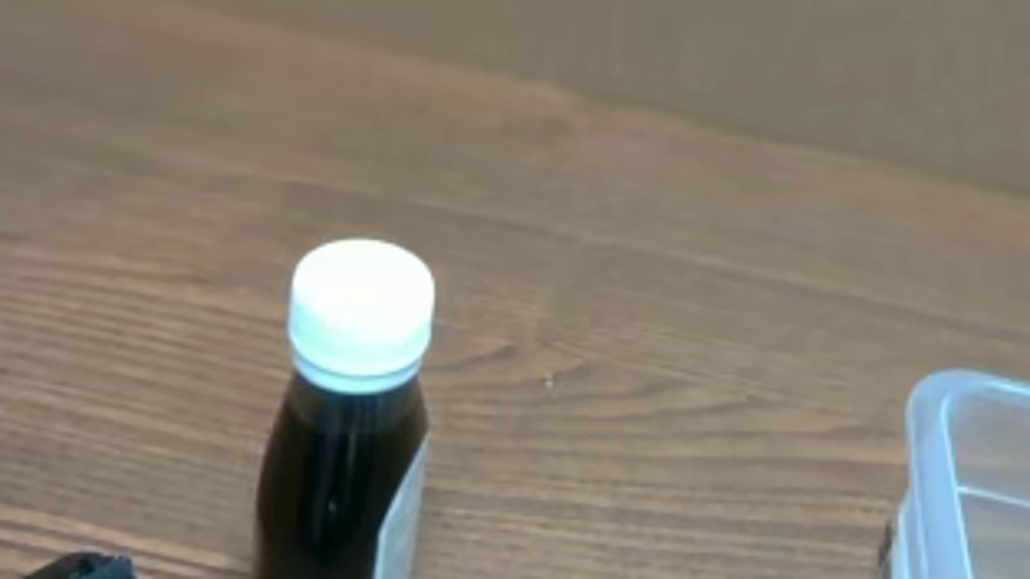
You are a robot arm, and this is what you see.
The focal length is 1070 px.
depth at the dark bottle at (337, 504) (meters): 0.231
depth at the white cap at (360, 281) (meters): 0.224
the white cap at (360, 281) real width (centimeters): 2.8
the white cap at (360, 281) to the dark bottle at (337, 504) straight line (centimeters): 5.0
